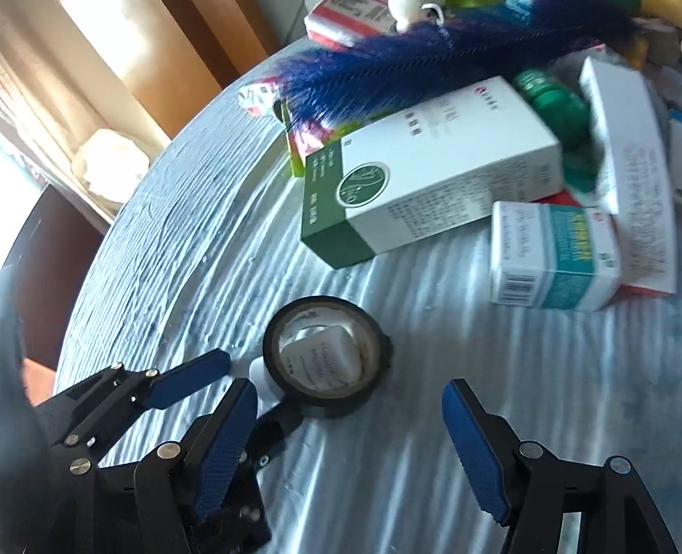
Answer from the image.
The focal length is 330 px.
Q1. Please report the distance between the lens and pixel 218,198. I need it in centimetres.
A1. 29.7

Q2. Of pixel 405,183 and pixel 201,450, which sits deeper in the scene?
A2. pixel 405,183

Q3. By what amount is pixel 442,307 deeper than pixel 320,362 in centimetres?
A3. 2.8

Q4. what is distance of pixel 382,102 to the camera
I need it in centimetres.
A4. 18.7

